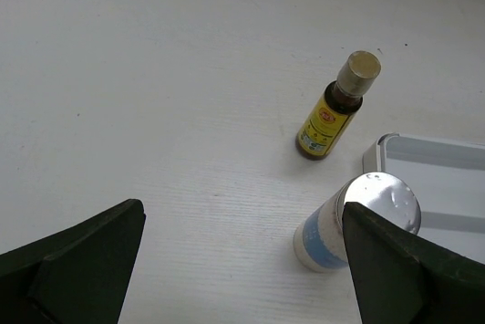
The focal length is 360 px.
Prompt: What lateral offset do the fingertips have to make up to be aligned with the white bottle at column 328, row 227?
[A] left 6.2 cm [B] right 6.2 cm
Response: B

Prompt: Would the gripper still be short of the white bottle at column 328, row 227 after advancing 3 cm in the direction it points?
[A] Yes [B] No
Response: A

